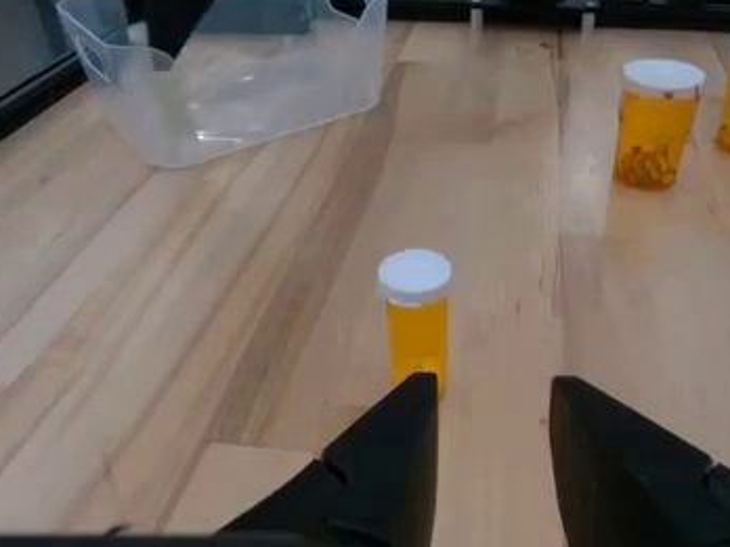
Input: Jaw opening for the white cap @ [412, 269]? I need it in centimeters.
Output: Approximately 2.6 centimeters.
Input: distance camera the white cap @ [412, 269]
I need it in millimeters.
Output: Approximately 251 millimeters.
